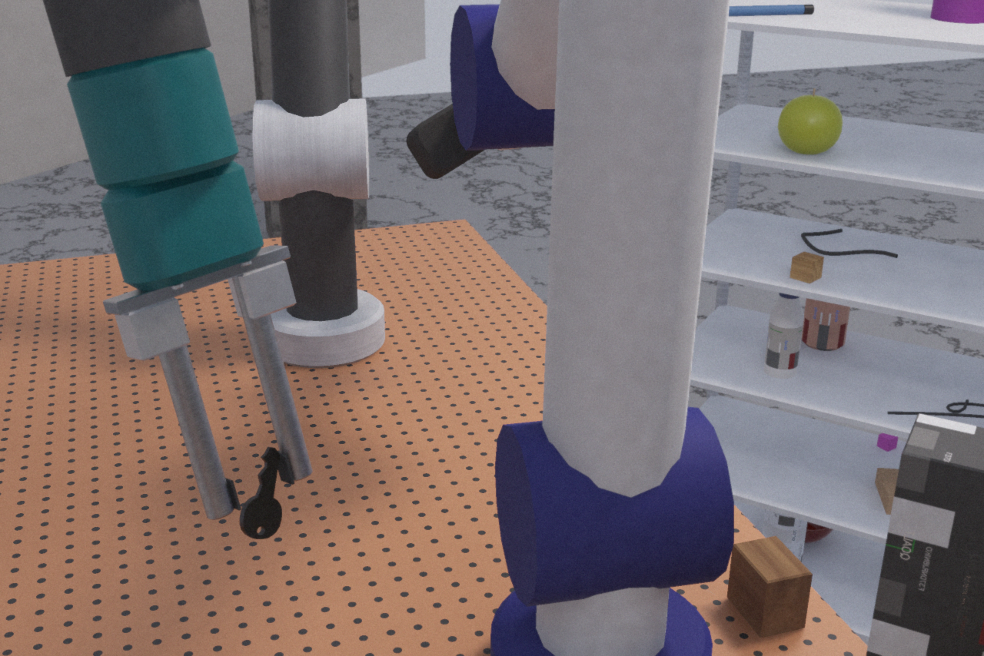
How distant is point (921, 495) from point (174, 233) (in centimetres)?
32.4

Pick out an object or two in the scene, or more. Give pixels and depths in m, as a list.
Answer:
- key (264, 501): 0.536 m

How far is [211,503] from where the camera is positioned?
0.516 meters

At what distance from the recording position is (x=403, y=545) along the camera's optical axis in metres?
0.723

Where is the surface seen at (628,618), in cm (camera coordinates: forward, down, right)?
(55.4, 14.1, 6.6)

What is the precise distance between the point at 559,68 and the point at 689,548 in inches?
8.98

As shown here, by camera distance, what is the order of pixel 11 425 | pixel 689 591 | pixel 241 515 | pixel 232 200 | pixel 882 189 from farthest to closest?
pixel 882 189
pixel 11 425
pixel 689 591
pixel 241 515
pixel 232 200

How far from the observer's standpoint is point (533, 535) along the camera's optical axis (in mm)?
518

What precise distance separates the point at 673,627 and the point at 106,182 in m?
0.357

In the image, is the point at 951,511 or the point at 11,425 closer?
the point at 951,511

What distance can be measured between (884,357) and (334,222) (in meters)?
1.126

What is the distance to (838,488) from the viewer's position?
5.727ft

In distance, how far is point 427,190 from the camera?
3.744 m

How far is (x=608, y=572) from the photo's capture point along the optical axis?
530mm

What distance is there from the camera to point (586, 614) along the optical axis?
555 millimetres

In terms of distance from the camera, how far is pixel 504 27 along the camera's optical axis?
0.628 m

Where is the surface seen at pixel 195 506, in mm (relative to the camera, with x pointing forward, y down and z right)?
(763, 119, -198)

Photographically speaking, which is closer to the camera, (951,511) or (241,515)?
(951,511)
